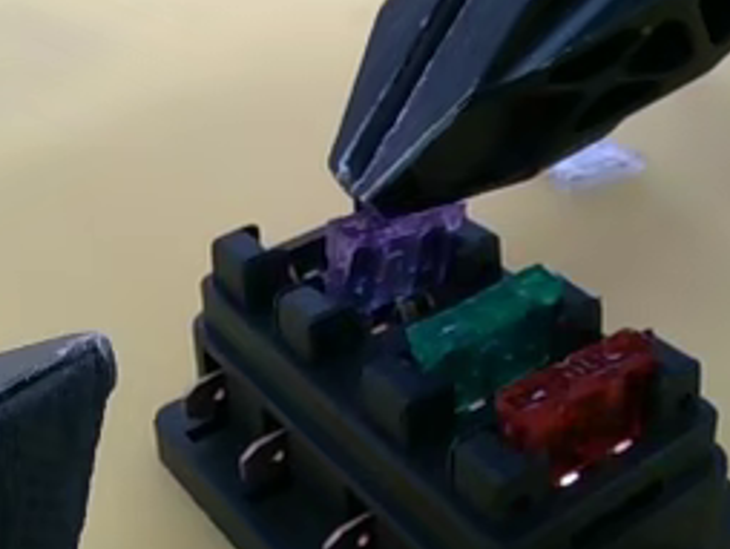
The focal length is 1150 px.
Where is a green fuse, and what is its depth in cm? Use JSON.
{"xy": [490, 329], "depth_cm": 12.8}
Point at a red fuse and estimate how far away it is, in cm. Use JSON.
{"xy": [581, 400], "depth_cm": 12.2}
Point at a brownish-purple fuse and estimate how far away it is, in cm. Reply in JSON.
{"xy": [406, 257], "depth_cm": 14.2}
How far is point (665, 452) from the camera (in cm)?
12.6
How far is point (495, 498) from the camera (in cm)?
11.7
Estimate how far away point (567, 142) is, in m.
0.144
